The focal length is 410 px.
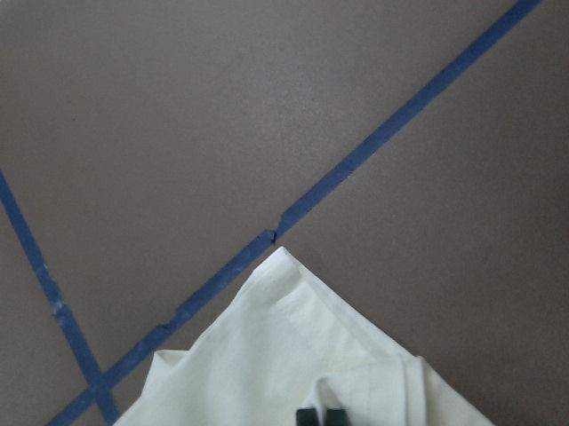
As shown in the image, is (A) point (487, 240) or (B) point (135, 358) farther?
(B) point (135, 358)

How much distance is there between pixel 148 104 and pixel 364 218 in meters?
0.184

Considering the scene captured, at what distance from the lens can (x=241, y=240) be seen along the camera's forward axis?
9.28 inches

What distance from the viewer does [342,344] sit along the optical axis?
0.196m

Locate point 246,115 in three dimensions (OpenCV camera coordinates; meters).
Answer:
(-0.026, -0.063, 0.270)

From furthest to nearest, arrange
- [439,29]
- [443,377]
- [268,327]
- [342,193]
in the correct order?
1. [439,29]
2. [342,193]
3. [268,327]
4. [443,377]

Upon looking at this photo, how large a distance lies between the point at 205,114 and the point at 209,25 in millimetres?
83

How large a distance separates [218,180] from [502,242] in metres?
0.162

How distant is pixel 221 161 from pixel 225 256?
64 millimetres

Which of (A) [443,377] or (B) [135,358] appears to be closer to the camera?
(A) [443,377]

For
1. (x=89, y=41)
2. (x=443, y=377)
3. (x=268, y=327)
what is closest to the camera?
(x=443, y=377)

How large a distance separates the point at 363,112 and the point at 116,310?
0.615ft

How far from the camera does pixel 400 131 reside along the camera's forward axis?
23.3 cm

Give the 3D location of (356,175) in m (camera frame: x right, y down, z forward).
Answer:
(0.040, -0.020, 0.231)

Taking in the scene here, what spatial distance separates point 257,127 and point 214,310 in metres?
0.117

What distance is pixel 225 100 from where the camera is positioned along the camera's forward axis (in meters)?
0.280

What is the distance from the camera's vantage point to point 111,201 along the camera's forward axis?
0.275m

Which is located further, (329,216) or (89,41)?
(89,41)

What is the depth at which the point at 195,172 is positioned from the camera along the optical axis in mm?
265

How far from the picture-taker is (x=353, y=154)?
9.27 inches

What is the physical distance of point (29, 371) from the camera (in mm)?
242

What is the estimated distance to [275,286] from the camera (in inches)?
8.44

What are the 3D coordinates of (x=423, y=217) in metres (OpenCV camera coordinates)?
(0.071, 0.003, 0.211)
